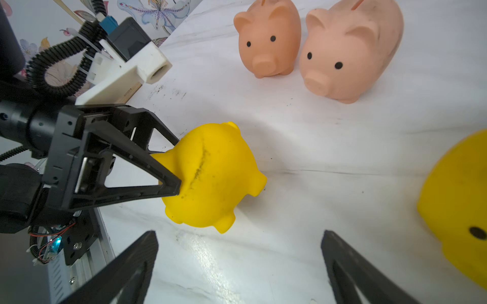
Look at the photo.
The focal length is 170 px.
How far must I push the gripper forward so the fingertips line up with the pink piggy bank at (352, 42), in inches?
5.4
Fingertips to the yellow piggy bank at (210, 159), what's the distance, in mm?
81
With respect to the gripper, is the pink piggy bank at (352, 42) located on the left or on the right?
right
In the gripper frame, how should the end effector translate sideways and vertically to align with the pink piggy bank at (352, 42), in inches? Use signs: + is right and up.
(4.5, 3.9)
